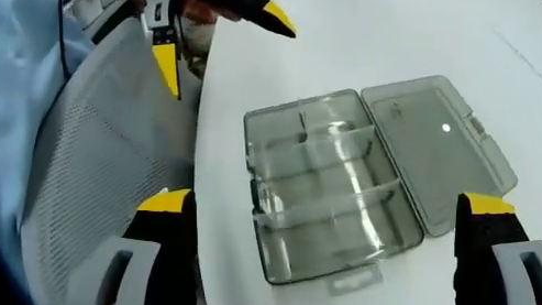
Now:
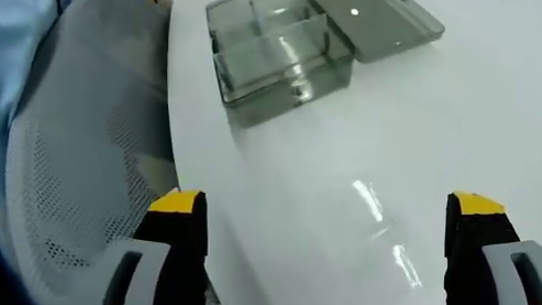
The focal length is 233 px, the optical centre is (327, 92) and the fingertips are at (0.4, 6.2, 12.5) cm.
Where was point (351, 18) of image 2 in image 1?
[419, 156]
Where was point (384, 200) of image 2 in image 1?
out of view
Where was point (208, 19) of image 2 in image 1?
[246, 130]
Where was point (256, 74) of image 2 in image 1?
[301, 218]
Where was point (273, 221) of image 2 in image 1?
out of view
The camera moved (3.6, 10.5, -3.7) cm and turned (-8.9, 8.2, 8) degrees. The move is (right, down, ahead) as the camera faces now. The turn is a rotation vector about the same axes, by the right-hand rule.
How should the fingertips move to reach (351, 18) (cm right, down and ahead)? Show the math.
Same point in image 1: (419, 156)
Lens distortion: too large to triangulate
Depth ≈ 24.4 cm
Right of the camera ≈ 2.6 cm
Down from the camera ≈ -8.1 cm
Offset = (right, down, depth) - fingertips = (2.6, -8.1, 24.4) - (0.4, 6.2, 12.5) = (2.2, -14.3, 11.9) cm
If I closed now, would that point be between the fingertips? no
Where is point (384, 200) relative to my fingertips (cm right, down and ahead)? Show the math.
Same point in image 1: out of view, so can't triangulate
Depth ≈ 16.3 cm
Right of the camera ≈ 4.4 cm
Down from the camera ≈ 8.4 cm
Offset = (right, down, depth) - fingertips = (4.4, 8.4, 16.3) - (0.4, 6.2, 12.5) = (4.0, 2.2, 3.8) cm
If I closed now, would that point be between the fingertips? no
